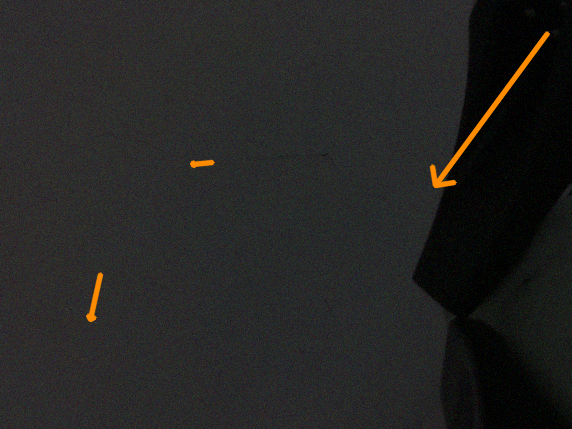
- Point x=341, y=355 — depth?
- Approx. 551 mm.
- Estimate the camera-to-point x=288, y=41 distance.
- Approx. 536 mm.
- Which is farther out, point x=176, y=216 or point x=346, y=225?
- Point x=346, y=225.
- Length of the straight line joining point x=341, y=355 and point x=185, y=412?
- Approx. 167 mm.
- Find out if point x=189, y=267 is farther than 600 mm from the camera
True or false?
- False.
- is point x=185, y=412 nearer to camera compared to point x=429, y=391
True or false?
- True.
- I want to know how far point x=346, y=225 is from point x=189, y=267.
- Approx. 173 mm.
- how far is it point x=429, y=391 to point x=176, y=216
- Approx. 344 mm.
